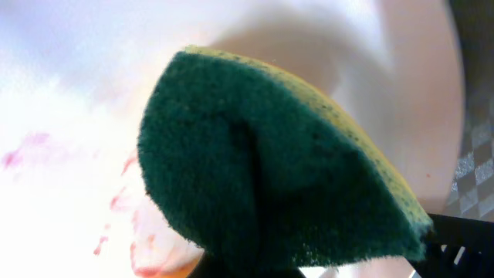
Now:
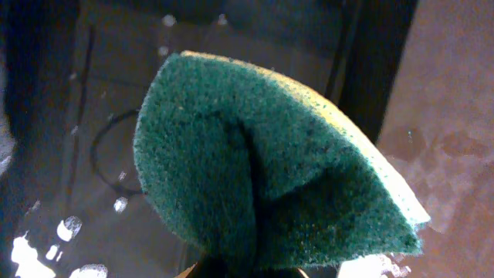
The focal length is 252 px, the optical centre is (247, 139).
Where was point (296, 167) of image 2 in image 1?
moved
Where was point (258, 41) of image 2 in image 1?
out of view
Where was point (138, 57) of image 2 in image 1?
out of view
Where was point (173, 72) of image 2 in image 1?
moved
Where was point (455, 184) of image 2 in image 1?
out of view
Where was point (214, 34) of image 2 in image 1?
out of view
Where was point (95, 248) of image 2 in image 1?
out of view
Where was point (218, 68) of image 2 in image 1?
moved
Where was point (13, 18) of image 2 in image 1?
out of view
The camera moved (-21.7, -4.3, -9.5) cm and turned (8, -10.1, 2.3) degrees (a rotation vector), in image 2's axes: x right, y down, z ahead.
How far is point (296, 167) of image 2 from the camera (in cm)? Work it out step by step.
Match in image 1: it moved, so can't triangulate
Estimated depth ≈ 6.5 cm
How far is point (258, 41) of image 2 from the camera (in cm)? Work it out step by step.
Match in image 1: out of view, so can't triangulate
Estimated depth ≈ 13.9 cm
